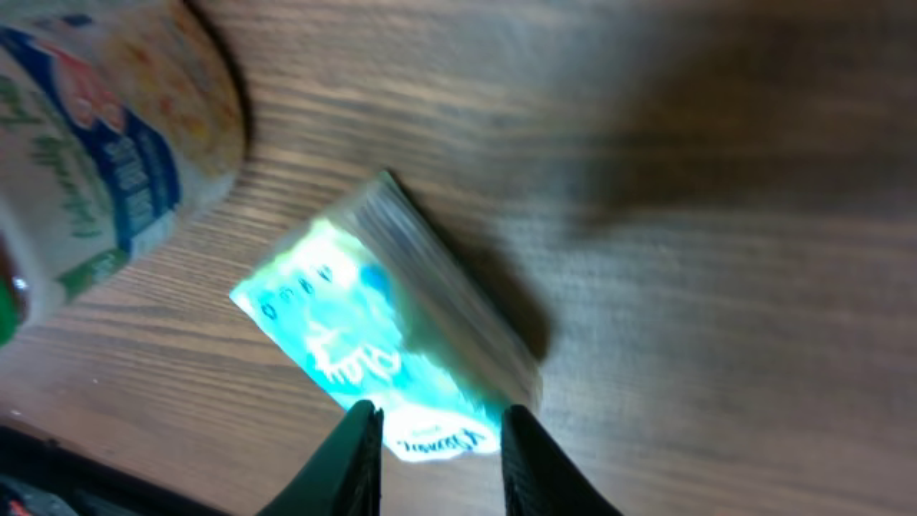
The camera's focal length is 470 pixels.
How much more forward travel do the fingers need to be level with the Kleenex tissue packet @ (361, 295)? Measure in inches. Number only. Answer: 0.8
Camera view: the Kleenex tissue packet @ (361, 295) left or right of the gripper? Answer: left
